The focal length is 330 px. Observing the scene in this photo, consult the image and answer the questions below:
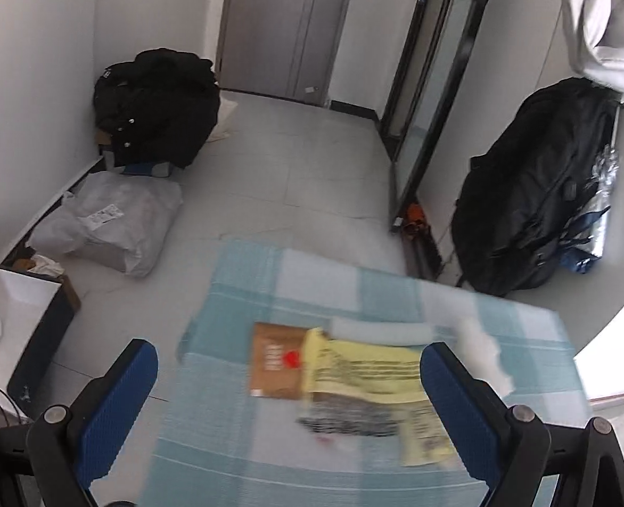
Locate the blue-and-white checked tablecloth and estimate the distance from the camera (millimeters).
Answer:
(340,478), 183 millimeters

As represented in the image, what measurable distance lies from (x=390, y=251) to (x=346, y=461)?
38.28 inches

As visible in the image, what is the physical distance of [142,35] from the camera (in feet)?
3.424

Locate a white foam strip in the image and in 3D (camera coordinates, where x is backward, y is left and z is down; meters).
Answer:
(380,332), at (-0.272, -0.059, 0.067)

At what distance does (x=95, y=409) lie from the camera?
0.062 metres

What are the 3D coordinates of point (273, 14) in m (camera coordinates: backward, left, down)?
(-1.833, 0.228, -1.662)

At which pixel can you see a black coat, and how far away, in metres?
(158,105), 0.807 metres

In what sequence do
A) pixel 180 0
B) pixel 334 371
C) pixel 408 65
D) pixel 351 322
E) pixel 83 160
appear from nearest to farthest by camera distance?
pixel 334 371 → pixel 351 322 → pixel 83 160 → pixel 180 0 → pixel 408 65

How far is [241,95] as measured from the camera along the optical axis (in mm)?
2136

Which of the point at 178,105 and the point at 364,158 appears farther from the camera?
the point at 364,158

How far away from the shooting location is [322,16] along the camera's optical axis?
1.838 m

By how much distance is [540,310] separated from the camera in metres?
0.363

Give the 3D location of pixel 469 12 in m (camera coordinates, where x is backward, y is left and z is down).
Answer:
(-0.680, -0.476, -0.694)

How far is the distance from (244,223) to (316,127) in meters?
1.117

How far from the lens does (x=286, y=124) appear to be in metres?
1.824

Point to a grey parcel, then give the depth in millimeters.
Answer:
(111, 228), 701 millimeters

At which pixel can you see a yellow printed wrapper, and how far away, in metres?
[367,366], 0.247 metres

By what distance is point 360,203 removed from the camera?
1.315 meters

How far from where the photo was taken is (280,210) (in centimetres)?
115.1

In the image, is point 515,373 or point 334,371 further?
point 515,373

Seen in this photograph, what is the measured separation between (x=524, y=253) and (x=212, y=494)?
0.562 m

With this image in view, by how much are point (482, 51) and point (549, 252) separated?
2.339 feet
